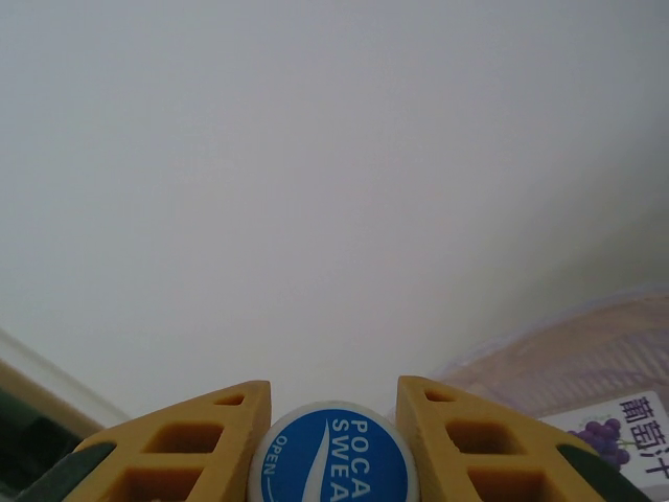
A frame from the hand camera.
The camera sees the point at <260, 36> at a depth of 38 centimeters.
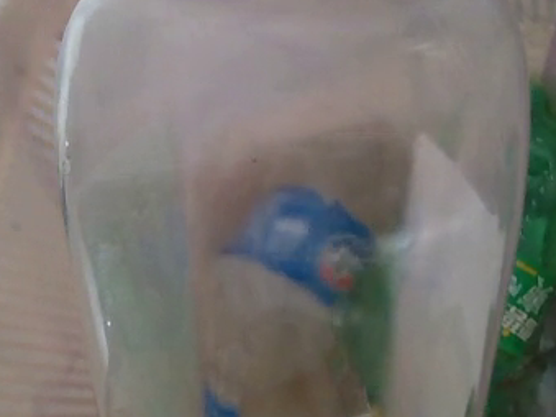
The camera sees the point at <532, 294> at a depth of 24 centimeters.
